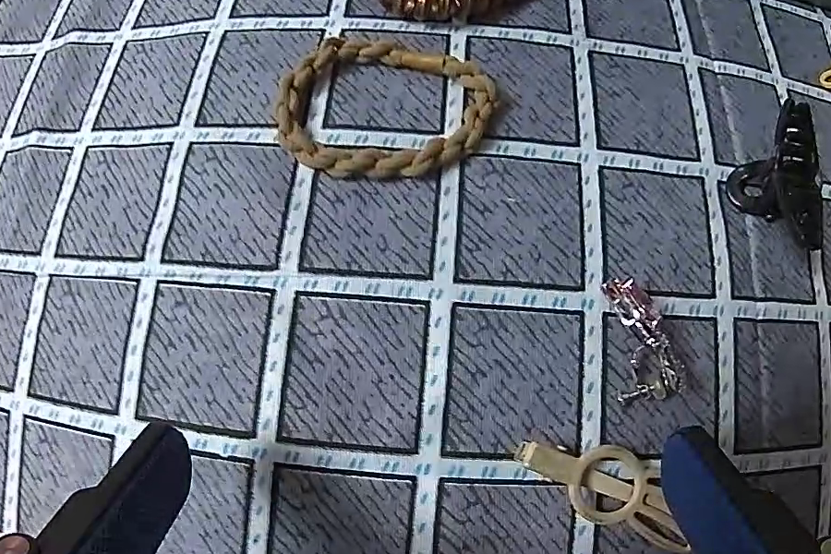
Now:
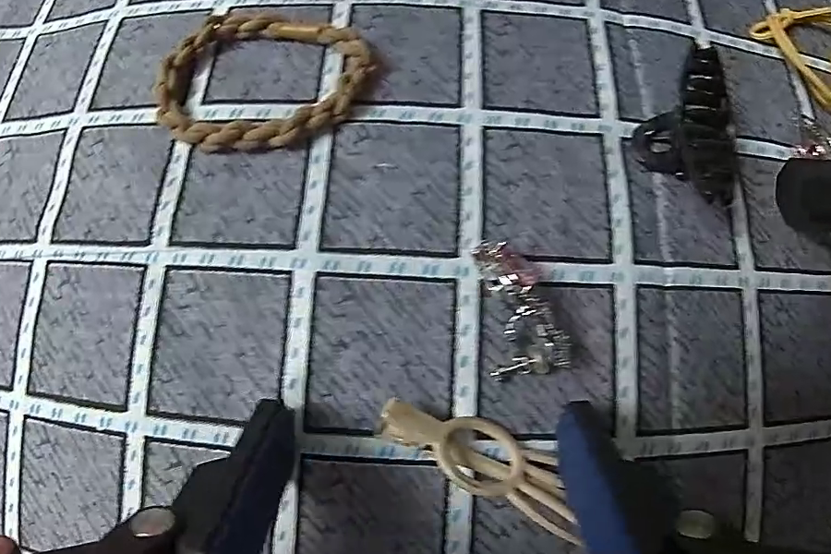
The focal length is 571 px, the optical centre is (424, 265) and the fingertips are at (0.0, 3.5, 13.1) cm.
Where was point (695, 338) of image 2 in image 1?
[781, 366]
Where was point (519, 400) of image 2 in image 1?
[638, 423]
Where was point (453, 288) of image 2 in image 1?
[580, 320]
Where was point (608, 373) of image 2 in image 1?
[711, 398]
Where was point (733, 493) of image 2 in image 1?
[809, 504]
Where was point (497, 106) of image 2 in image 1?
[610, 147]
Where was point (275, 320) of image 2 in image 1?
[413, 349]
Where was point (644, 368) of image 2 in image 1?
[741, 393]
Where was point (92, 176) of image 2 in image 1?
[206, 195]
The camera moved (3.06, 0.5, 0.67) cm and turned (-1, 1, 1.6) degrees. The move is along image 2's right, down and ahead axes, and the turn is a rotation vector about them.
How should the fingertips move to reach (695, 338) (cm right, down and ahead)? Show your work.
Same point in image 1: (781, 366)
Lens distortion: too large to triangulate
Depth by eye ≈ 13.4 cm
Right of the camera ≈ 6.9 cm
Down from the camera ≈ 1.9 cm
From the fingertips = (right, down, depth) - fingertips = (6.9, 1.9, 13.4) - (0.0, 3.5, 13.1) = (6.9, -1.6, 0.3) cm
Between the fingers? no
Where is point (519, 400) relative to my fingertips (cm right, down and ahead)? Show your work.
Same point in image 1: (638, 423)
Lens distortion: too large to triangulate
Depth by eye ≈ 12.8 cm
Right of the camera = (x - centre x) × depth / focal length = (519 - 424) × 12.8 / 571 = 2.1 cm
Down from the camera = (y - centre y) × depth / focal length = (400 - 265) × 12.8 / 571 = 3.0 cm
From the fingertips = (right, down, depth) - fingertips = (2.1, 3.0, 12.8) - (0.0, 3.5, 13.1) = (2.1, -0.5, -0.3) cm
Between the fingers? maybe
